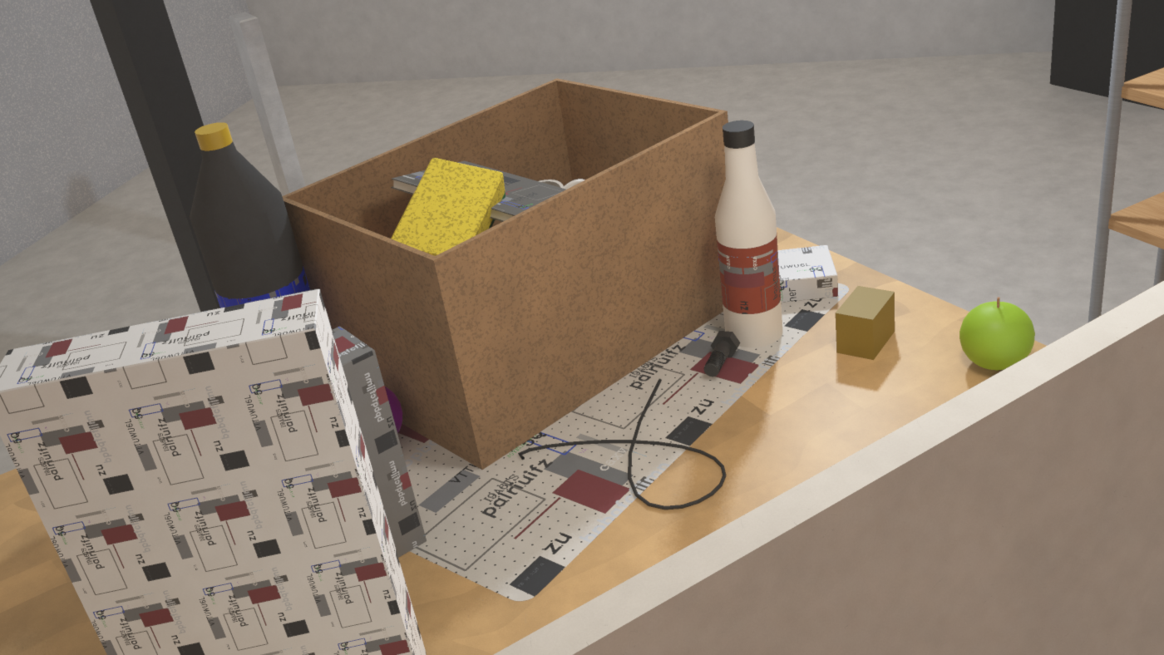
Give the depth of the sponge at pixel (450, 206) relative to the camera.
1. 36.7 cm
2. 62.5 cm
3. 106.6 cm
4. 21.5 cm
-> 3
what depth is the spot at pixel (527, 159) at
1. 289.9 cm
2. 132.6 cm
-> 2
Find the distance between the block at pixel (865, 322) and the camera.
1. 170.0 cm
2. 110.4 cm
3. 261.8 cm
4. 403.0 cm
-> 2
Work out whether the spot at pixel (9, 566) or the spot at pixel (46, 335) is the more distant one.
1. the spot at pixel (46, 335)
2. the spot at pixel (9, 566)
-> 1
